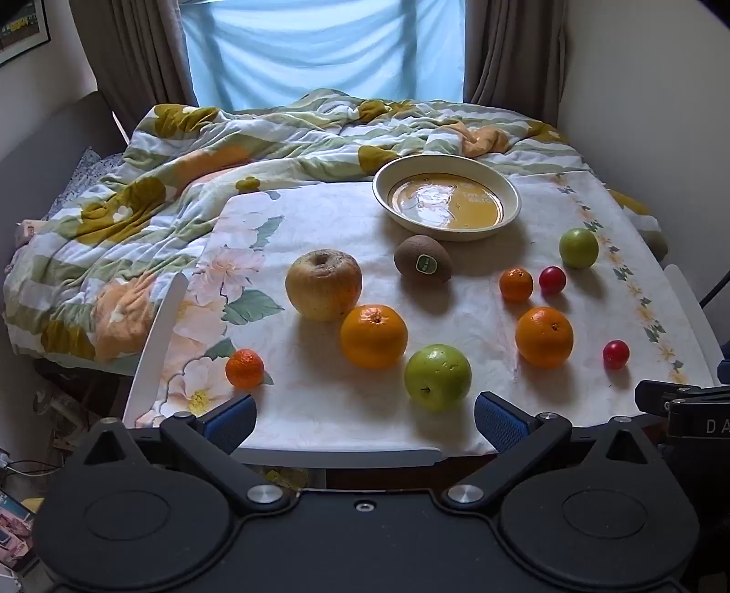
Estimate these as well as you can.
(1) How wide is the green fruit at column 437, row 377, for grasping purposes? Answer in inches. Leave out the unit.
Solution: 2.1
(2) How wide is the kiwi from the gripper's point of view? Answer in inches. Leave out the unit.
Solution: 2.3
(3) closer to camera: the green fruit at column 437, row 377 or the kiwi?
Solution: green fruit
